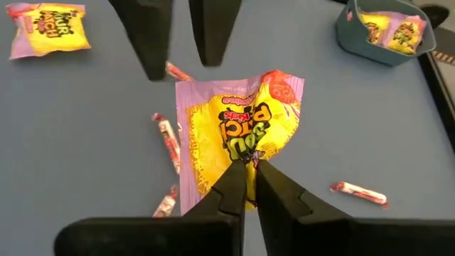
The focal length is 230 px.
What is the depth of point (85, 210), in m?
0.213
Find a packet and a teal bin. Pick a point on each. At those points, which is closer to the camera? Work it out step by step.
Packet: pixel (51, 32), depth ≈ 25.3 cm
Teal bin: pixel (351, 28), depth ≈ 37.8 cm
Comparison: 25.3 < 37.8
Answer: packet
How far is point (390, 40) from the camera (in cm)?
38.4
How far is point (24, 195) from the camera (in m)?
0.205
